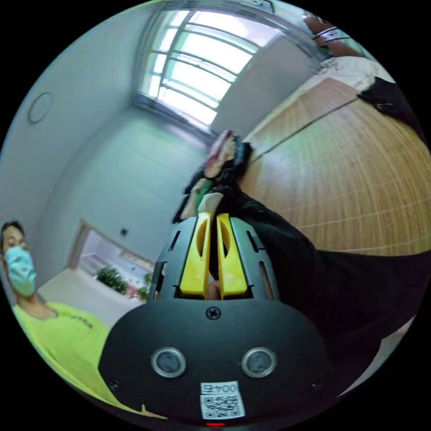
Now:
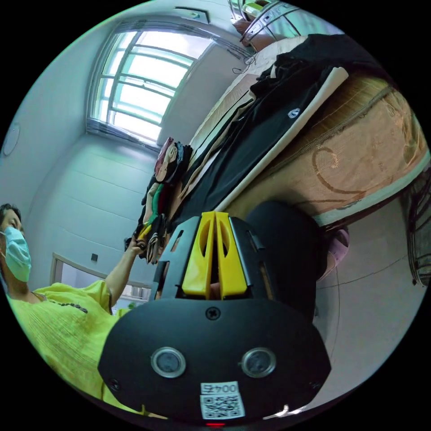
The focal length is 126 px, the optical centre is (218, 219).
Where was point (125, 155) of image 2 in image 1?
[173, 134]
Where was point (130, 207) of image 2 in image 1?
[171, 189]
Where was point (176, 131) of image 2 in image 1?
[233, 120]
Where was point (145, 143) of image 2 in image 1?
[196, 126]
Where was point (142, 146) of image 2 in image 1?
[192, 129]
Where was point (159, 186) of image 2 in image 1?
[208, 184]
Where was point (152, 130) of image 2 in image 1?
[206, 114]
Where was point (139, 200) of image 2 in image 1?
[181, 186]
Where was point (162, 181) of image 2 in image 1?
[212, 178]
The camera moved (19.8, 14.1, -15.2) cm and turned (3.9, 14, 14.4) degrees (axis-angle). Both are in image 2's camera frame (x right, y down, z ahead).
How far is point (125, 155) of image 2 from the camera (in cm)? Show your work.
Same point in image 1: (173, 134)
Lens distortion: too large to triangulate
Depth by eye ≈ 206.8 cm
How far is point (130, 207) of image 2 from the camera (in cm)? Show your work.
Same point in image 1: (171, 189)
Lens distortion: too large to triangulate
Depth by eye ≈ 191.3 cm
